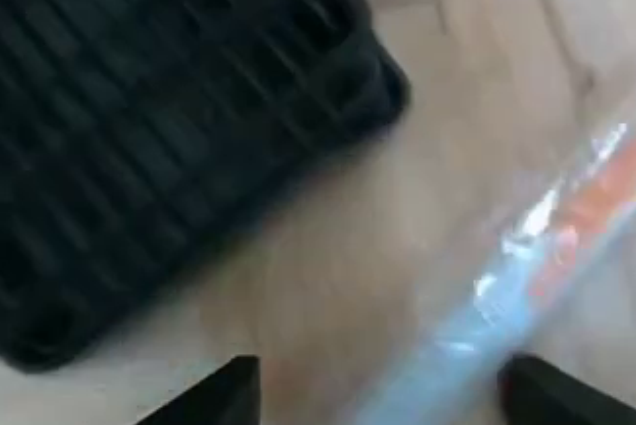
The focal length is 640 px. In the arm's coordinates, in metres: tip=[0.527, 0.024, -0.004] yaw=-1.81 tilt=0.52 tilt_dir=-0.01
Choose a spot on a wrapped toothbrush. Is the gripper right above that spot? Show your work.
Wrapped toothbrush: at (590, 241)
Where the gripper would land: (386, 380)
Error right in the picture ≈ 0.035 m
Error up in the picture ≈ 0.024 m
Picture right, in the arm's axes = (cos(yaw), sin(yaw)) = (cos(-1.81), sin(-1.81)) = (-0.237, -0.972)
Picture up, in the arm's axes = (-sin(yaw), cos(yaw)) = (0.972, -0.237)
Move = error right × picture right + error up × picture up = 0.035 × (-0.237, -0.972) + 0.024 × (0.972, -0.237) = (0.015, -0.040) m
New position = tip + move = (0.527, 0.024) + (0.015, -0.040) = (0.542, -0.016) m
Length of the move = √(0.015² + (-0.040)²) = 0.043 m
Lined up (within 0.02 m)? 0.043 ≥ 0.02, so no
